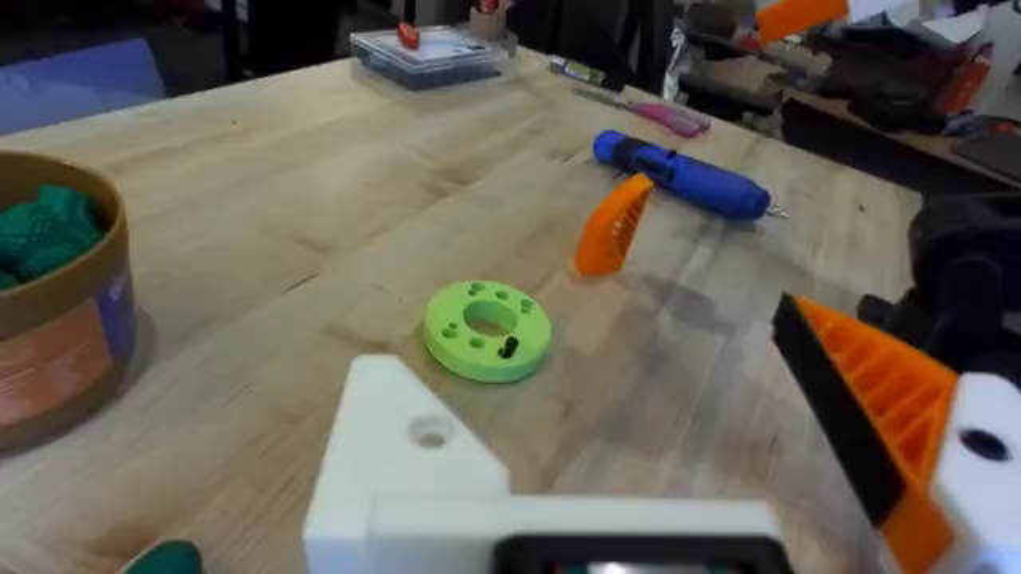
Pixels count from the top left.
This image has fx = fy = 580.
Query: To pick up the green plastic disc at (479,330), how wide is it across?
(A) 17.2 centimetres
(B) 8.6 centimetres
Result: (B)
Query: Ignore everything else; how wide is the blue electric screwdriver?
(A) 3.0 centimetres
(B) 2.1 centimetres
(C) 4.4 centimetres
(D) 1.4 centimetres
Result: (C)
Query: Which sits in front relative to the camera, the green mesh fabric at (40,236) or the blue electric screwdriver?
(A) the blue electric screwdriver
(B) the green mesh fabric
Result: (B)
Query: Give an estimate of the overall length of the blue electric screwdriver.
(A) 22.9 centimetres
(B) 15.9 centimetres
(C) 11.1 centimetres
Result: (A)
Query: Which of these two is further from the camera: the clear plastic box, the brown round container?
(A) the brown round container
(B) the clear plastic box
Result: (B)
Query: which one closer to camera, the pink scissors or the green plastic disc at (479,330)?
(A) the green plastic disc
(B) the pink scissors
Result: (A)
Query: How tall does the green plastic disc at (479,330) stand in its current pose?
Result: 2.4 centimetres
